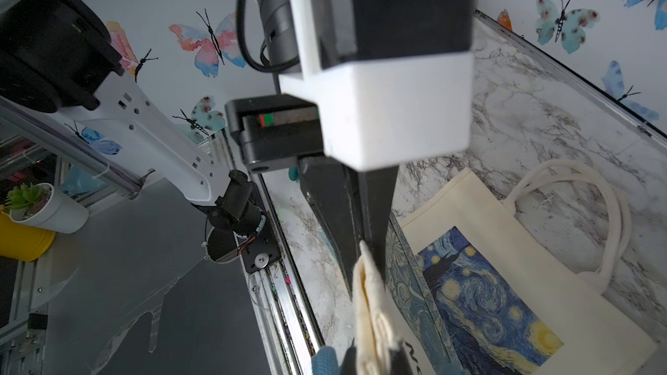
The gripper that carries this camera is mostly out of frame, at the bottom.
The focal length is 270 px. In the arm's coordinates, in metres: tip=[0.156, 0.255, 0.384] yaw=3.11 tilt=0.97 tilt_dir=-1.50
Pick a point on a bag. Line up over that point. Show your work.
Bag: pixel (369, 297)
Going straight down, the gripper lands at: (401, 368)
Offset right in the image ≈ 0.001 m
Offset up in the image ≈ 0.021 m
Image right, in the arm's axes = (cos(yaw), sin(yaw)) = (cos(3.11), sin(3.11)) = (-1.000, 0.032)
Image up, in the arm's axes = (-sin(yaw), cos(yaw)) = (-0.032, -1.000)
Move = offset right × image right + offset up × image up = 0.001 × (-1.000, 0.032) + 0.021 × (-0.032, -1.000) = (-0.002, -0.021) m
Goal = tip + move = (0.156, 0.255) + (-0.002, -0.021) = (0.154, 0.234) m
Distance to move = √((-0.002)² + (-0.021)²) = 0.021 m
Lined up already (within 0.02 m)? 0.021 ≥ 0.02, so no
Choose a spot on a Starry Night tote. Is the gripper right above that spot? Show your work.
Starry Night tote: pixel (523, 305)
Going straight down, the gripper lands at: (401, 368)
Offset right in the image ≈ 0.196 m
Offset up in the image ≈ 0.085 m
Image right, in the arm's axes = (cos(yaw), sin(yaw)) = (cos(3.11), sin(3.11)) = (-1.000, 0.032)
Image up, in the arm's axes = (-sin(yaw), cos(yaw)) = (-0.032, -1.000)
Move = offset right × image right + offset up × image up = 0.196 × (-1.000, 0.032) + 0.085 × (-0.032, -1.000) = (-0.199, -0.079) m
Goal = tip + move = (0.156, 0.255) + (-0.199, -0.079) = (-0.043, 0.176) m
Distance to move = √((-0.199)² + (-0.079)²) = 0.214 m
Lined up (within 0.02 m)? 0.214 ≥ 0.02, so no
